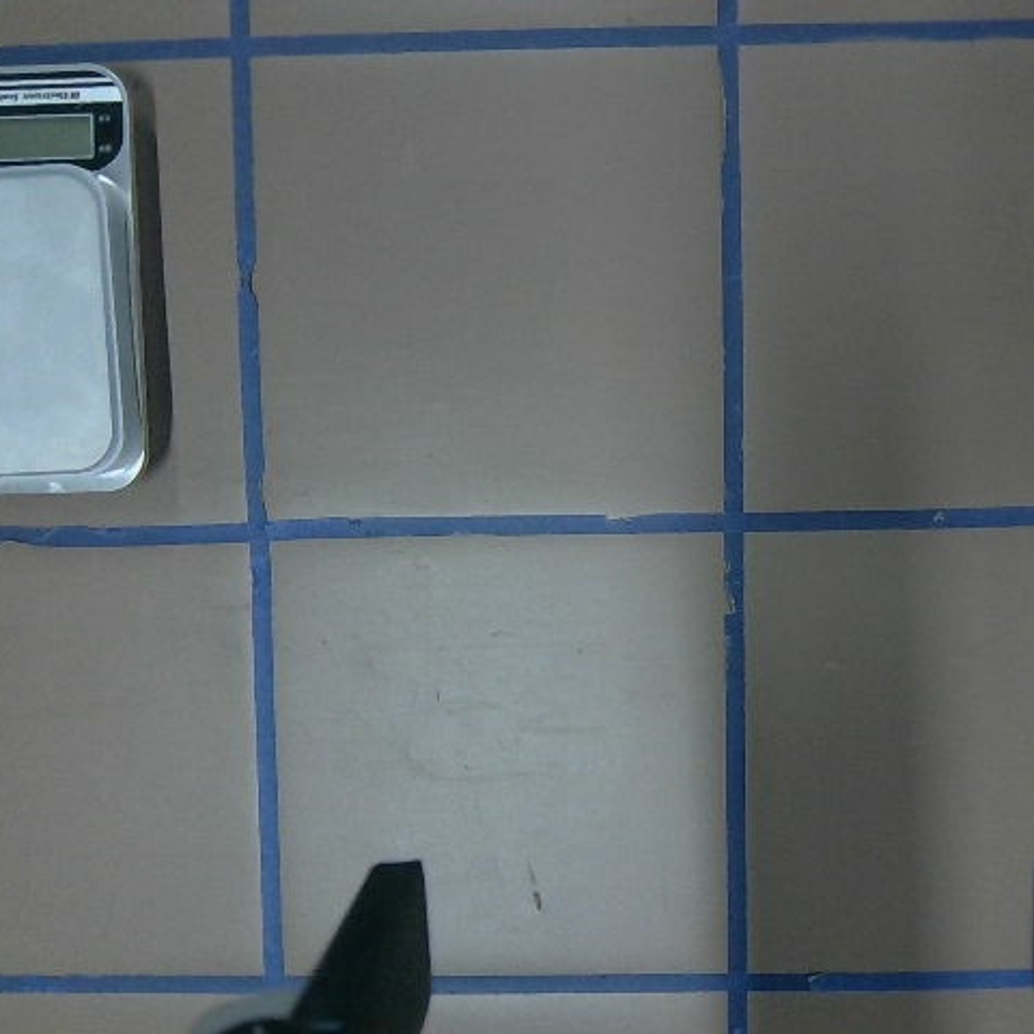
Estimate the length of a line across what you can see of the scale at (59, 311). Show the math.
Actual size ≈ 20.4 cm
Opposite edges: (59, 67), (59, 492)
Size in the image = 492 - 67 = 425 px
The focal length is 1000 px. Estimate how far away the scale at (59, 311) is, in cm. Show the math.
Depth = focal length × actual size / size in the image = 1000 × 20.4 / 425 = 48.0 cm
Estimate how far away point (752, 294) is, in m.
0.49
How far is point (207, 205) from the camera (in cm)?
49.5
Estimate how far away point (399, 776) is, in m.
0.51
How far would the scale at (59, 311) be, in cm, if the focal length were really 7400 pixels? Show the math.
Depth = focal length × actual size / size in the image = 7400 × 20.4 / 425 = 355.2 cm
